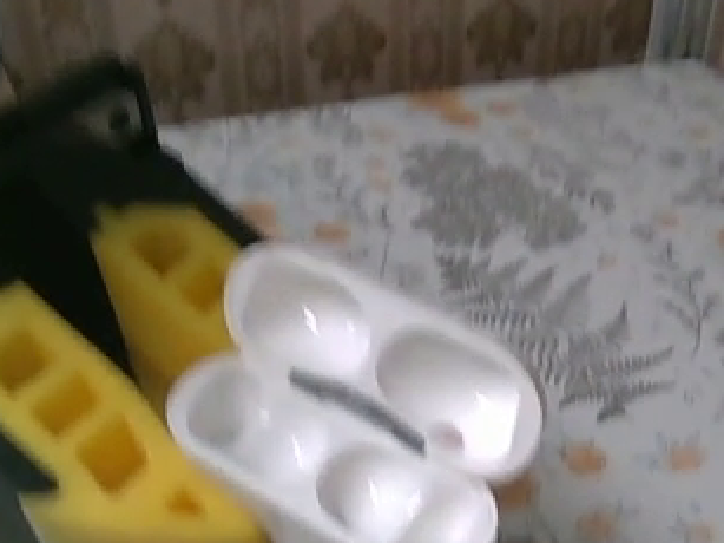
Compute the depth of pixel <203, 435> in camera coordinates. I need it in cm. Round it.

16 cm

What's the depth of pixel <475, 90> in this frame, in cm? Round it.

73 cm

Which is farther away in this picture, pixel <260, 166> or pixel <708, 447>?

pixel <260, 166>

Depth estimate for pixel <640, 119>, please. I need it in cm. Round it.

69 cm

Compute the depth of pixel <689, 138> in camera coordinates. I need it in cm. Round it.

66 cm

how far is it pixel <689, 138> to pixel <203, 435>
I need it in cm. Round it.

58 cm

need distance pixel <475, 90> to pixel <708, 447>
I need it in cm. Round it.

41 cm

